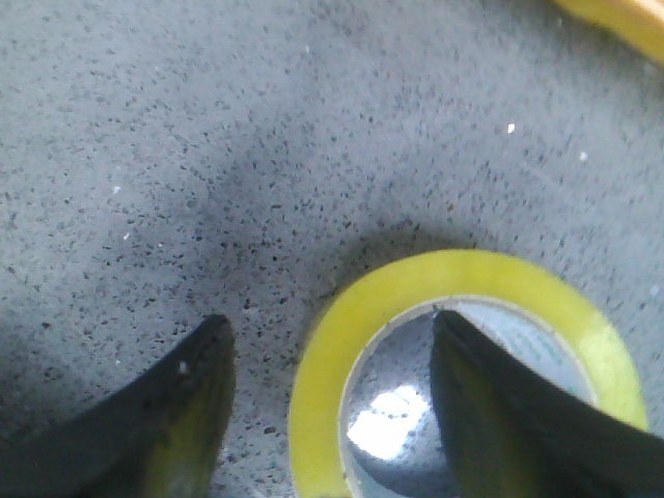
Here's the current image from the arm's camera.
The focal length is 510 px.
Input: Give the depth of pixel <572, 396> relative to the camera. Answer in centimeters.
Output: 7.8 cm
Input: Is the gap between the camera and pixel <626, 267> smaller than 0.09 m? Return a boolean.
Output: false
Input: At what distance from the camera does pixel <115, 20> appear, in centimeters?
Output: 21.1 cm
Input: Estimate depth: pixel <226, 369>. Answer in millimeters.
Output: 104 mm
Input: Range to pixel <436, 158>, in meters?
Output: 0.213 m
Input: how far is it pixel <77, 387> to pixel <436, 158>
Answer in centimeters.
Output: 16.5 cm
